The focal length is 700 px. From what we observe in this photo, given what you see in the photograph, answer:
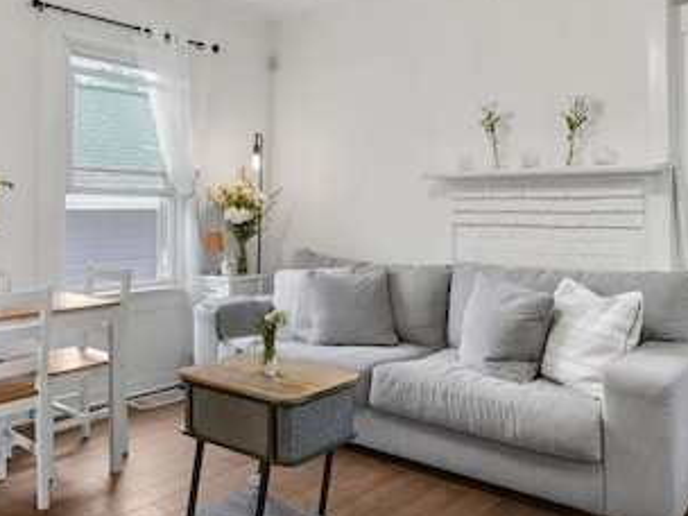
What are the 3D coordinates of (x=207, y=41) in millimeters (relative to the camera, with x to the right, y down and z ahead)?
(-955, -1503, 4689)

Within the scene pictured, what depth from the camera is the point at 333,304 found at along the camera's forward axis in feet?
12.6

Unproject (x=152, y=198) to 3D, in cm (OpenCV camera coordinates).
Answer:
(-127, -40, 452)

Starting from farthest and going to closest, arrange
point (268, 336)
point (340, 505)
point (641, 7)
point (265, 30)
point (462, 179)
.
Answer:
point (265, 30) > point (462, 179) > point (641, 7) > point (340, 505) > point (268, 336)

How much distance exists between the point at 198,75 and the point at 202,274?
136 centimetres

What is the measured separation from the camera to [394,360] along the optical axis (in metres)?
3.53

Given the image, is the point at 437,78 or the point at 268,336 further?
the point at 437,78

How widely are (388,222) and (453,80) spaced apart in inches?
39.9

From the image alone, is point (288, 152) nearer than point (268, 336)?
No

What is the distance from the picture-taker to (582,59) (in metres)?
3.82

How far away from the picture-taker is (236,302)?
162 inches

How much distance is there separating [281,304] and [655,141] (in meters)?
2.23

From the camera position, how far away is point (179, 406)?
4285mm

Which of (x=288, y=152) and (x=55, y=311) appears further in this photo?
(x=288, y=152)

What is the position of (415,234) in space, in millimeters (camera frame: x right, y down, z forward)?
(450, -163, 4541)

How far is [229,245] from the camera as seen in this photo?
16.3 ft

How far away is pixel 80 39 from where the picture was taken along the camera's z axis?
3.95 meters

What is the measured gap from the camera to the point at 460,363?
344 cm

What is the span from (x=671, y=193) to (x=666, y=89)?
525mm

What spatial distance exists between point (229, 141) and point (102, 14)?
4.08 ft

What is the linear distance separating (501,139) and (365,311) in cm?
132

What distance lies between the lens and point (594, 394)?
3.01 metres

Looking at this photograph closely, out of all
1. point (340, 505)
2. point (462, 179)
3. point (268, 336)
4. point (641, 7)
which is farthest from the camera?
point (462, 179)
